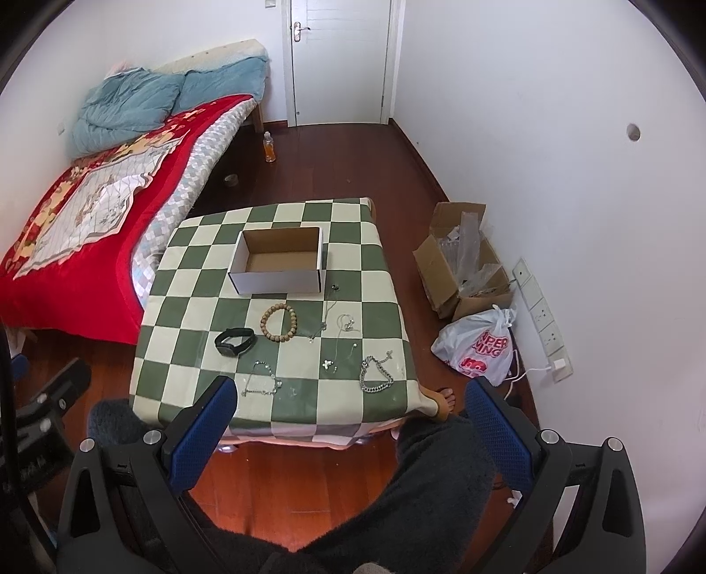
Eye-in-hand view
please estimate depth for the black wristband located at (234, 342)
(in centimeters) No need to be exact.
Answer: 47 centimeters
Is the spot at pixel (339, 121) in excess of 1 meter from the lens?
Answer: yes
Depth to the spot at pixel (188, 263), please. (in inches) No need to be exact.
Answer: 23 inches
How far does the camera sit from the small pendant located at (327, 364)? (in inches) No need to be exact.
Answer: 18 inches
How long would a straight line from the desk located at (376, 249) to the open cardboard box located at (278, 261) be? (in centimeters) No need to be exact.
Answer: 22 centimeters
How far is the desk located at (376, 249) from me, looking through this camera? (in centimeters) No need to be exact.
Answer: 61 centimeters
